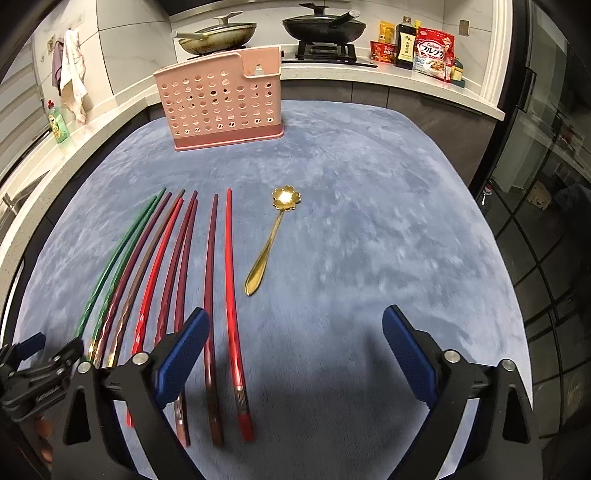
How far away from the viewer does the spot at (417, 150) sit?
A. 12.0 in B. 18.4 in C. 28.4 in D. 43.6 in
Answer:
A
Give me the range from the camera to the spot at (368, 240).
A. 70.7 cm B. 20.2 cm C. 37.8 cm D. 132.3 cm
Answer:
B
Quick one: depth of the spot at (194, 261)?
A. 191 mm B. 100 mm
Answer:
A
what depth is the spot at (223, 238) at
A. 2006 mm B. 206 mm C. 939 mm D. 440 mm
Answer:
B
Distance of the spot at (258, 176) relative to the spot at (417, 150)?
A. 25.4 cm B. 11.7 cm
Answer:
A
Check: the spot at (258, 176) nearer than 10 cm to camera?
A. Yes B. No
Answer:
B
